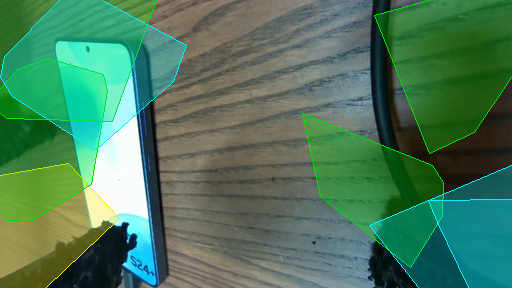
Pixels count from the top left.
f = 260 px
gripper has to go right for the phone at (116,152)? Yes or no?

no

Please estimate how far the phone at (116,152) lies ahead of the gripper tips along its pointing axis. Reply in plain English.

That'd be 6.4 cm.

